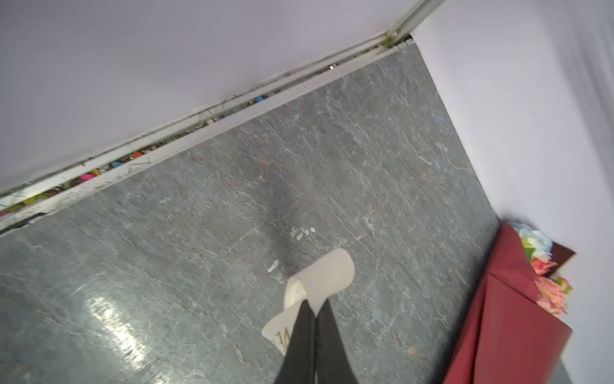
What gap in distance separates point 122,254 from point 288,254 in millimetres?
174

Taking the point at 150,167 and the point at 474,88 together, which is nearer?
the point at 150,167

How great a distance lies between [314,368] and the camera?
6.6 centimetres

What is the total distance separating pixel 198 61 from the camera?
219mm

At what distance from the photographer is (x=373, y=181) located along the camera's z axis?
361 mm

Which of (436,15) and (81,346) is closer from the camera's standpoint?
(81,346)

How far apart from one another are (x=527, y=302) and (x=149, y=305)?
61.0cm

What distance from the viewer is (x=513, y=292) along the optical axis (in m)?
0.403

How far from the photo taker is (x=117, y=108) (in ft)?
0.700

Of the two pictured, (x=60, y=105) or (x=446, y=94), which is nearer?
(x=60, y=105)

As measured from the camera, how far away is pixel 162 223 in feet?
0.769

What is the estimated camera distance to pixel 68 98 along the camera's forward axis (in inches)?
6.93

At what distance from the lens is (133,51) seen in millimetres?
172

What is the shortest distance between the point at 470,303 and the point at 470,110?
0.373m

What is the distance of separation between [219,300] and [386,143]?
1.104 ft

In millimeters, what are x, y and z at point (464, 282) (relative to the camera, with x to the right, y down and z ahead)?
(310, 167, 425)

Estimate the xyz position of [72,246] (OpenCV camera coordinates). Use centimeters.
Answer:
(-21.7, 4.7, 20.5)

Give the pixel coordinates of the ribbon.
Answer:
(325, 276)
